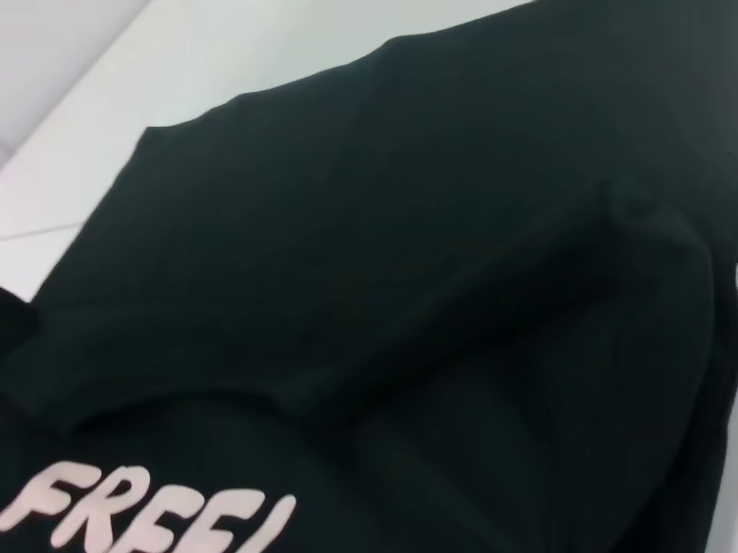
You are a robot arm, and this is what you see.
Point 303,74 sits 0.627 metres from the camera.
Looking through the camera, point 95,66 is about 1.059 metres away.
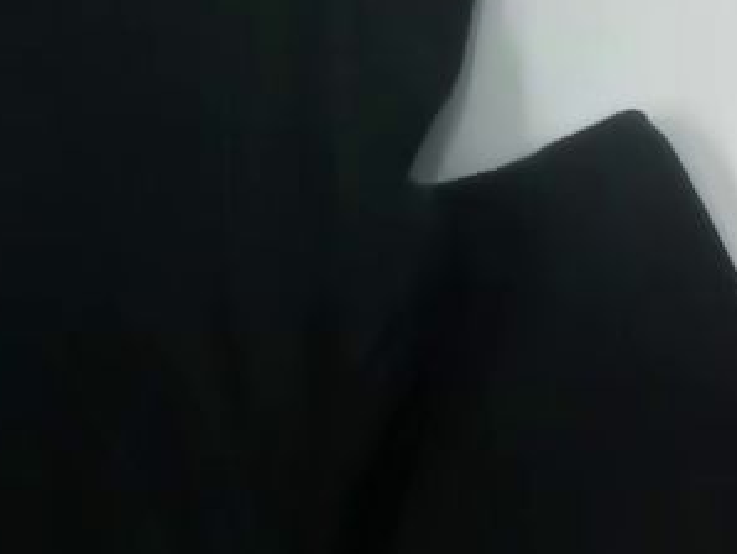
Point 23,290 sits 0.306 metres from the camera.
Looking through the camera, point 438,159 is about 0.285 metres away.
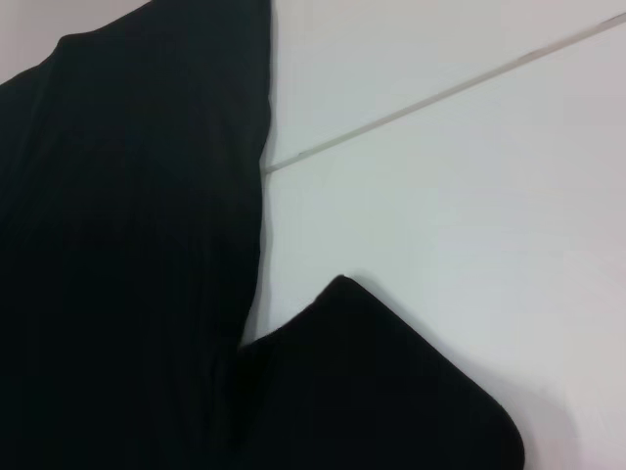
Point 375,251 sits 0.298 metres from the camera.
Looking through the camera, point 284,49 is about 0.439 metres away.
